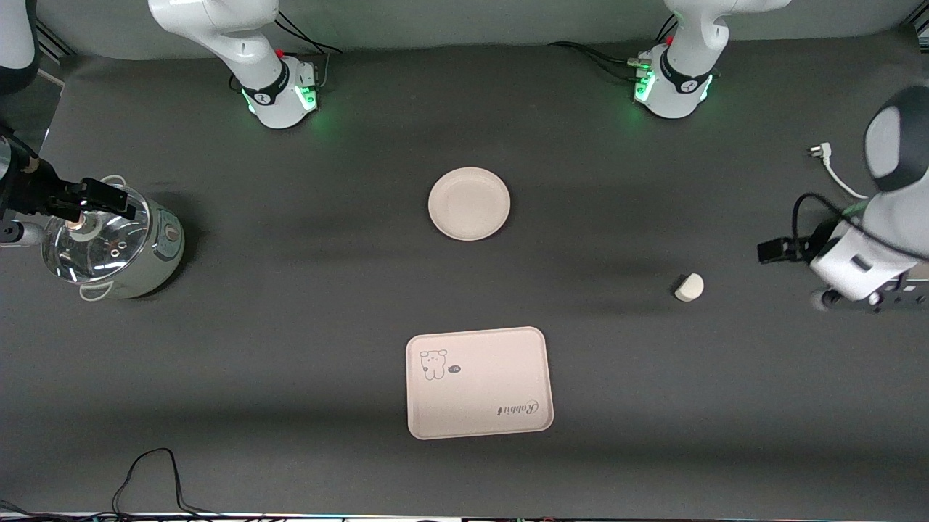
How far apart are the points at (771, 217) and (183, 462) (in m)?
1.415
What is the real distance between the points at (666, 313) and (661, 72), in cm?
58.7
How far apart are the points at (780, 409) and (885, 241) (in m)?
0.596
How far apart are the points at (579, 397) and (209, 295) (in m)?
0.874
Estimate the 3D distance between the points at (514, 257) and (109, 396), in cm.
95.4
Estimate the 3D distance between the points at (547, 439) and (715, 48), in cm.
90.6
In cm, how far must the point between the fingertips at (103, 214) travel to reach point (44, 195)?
12.8
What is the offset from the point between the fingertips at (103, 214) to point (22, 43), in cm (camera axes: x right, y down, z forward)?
11.0, -14.6, -25.0
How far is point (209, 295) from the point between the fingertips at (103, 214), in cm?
42.3
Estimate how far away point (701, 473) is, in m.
0.937
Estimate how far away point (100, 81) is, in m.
1.356
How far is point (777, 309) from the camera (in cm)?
103.7
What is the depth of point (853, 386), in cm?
97.4
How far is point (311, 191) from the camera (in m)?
1.197
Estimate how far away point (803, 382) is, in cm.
98.3
